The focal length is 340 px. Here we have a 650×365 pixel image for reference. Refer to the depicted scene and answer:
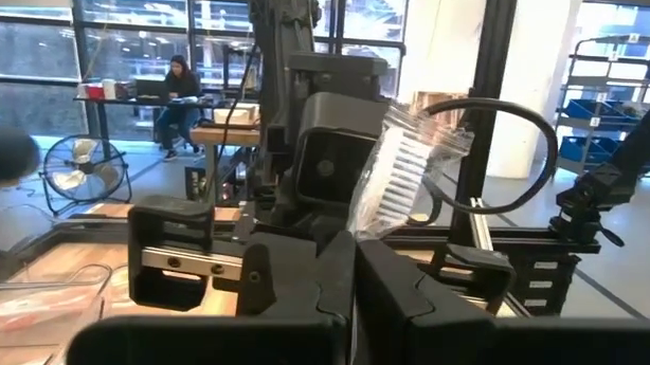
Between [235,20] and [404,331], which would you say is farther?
[235,20]

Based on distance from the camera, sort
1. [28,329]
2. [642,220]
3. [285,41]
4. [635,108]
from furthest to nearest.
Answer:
[635,108] → [642,220] → [28,329] → [285,41]

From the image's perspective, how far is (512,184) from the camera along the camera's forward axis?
384.2 cm

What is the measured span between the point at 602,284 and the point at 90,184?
3.895m

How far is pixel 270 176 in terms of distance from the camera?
0.296m

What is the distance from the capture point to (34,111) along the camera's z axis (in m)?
3.883

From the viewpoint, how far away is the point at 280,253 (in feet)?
0.477

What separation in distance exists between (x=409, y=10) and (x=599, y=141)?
2506 mm

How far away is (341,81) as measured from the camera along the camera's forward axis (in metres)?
0.211

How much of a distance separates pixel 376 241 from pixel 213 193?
1950mm

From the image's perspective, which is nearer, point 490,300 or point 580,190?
point 490,300

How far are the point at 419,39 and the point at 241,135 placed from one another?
291.7 cm

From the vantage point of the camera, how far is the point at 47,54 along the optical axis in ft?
12.425

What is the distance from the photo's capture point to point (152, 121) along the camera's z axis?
3847mm

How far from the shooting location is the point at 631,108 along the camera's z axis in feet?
11.782

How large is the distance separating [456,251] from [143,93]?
414.0 cm

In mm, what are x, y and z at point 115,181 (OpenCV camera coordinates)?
(-1846, -9, 3013)

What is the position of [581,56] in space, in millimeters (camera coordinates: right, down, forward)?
(2839, -1392, 3748)

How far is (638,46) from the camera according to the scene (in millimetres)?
3646

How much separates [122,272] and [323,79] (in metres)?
0.475

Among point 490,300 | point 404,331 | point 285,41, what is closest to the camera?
point 404,331

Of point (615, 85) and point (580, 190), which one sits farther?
point (615, 85)

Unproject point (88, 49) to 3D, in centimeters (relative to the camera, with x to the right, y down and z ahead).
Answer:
(-263.7, -148.7, 380.5)
